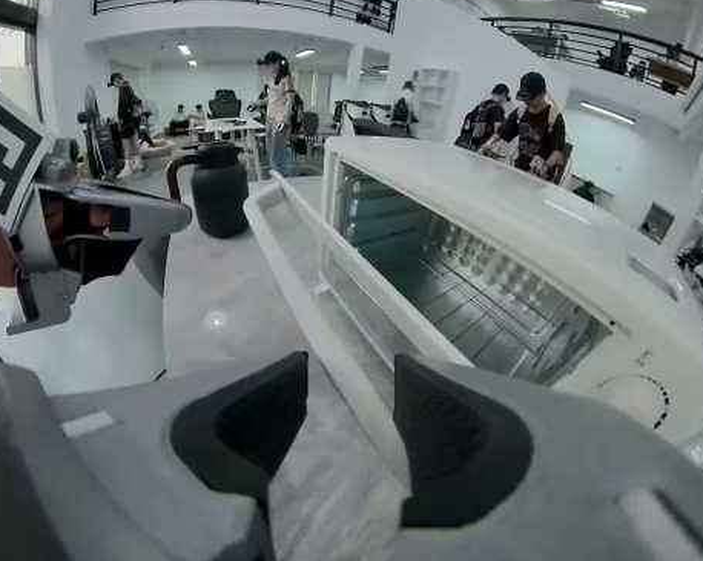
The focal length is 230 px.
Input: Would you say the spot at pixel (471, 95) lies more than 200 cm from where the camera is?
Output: Yes
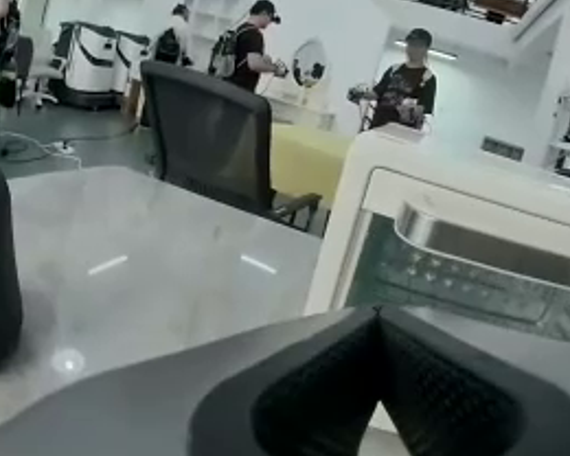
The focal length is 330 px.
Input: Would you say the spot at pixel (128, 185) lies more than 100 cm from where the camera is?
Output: No
